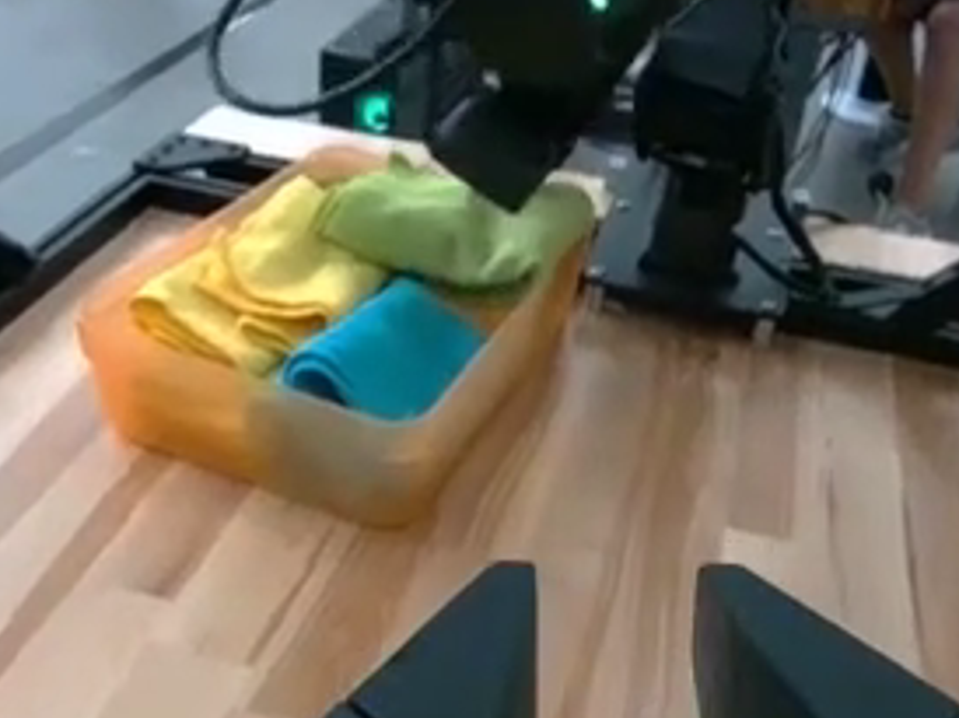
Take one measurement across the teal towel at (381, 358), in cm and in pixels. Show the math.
Real span: about 5.8 cm
Edge pixels: (339, 323), (434, 401)
Span in pixels = sqrt((434 - 339)^2 + (401 - 323)^2) = 123 px
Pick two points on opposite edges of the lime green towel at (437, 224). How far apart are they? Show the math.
Real span: about 14.0 cm
Edge pixels: (322, 208), (571, 244)
Span in pixels = sqrt((571 - 322)^2 + (244 - 208)^2) = 252 px
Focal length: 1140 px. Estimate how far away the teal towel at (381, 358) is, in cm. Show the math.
Distance = focal length * real span / span in pixels = 1140 * 5.8 / 123 = 53.8 cm
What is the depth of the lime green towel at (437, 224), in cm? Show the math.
Distance = focal length * real span / span in pixels = 1140 * 14.0 / 252 = 63.3 cm
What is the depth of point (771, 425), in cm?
64.1
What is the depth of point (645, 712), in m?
0.460
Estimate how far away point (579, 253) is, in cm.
66.6
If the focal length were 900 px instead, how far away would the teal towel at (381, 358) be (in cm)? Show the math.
Distance = focal length * real span / span in pixels = 900 * 5.8 / 123 = 42.4 cm
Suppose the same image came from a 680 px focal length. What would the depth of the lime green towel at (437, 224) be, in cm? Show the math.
Distance = focal length * real span / span in pixels = 680 * 14.0 / 252 = 37.8 cm
